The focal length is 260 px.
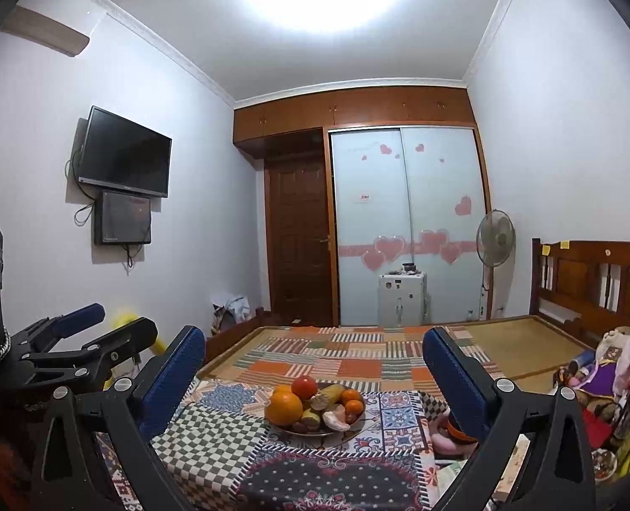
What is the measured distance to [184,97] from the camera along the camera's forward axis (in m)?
1.69

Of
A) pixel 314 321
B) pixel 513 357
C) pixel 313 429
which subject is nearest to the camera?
pixel 313 429

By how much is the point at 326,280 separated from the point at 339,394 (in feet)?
8.41

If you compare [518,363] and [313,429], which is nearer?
[313,429]

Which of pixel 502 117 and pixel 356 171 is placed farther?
pixel 356 171

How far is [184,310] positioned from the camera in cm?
175.7

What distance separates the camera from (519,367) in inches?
29.28

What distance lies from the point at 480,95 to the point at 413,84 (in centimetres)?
69.9

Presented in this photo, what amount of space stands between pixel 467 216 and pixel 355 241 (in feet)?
3.62

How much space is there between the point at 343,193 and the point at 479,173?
1.36m

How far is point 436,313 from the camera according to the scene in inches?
85.45

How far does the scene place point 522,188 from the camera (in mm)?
1400

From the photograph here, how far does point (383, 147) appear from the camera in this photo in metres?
2.26

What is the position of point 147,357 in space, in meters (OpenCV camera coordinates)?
(-1.067, 0.653, 1.322)

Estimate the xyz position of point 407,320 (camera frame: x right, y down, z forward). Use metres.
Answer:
(0.717, 0.504, 1.885)

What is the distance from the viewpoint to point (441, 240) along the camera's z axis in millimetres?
2155

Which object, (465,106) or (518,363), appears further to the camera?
(465,106)

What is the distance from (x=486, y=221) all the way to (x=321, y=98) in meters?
1.95

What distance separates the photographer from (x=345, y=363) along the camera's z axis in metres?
1.08

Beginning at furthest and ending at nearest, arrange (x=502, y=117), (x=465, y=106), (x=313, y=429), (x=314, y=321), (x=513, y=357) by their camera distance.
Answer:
(x=314, y=321)
(x=465, y=106)
(x=502, y=117)
(x=513, y=357)
(x=313, y=429)

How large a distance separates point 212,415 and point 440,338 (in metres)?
0.51

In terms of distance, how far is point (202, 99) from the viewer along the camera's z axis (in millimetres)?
1946

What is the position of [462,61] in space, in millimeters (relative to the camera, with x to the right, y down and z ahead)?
(1384, -1818, 1631)
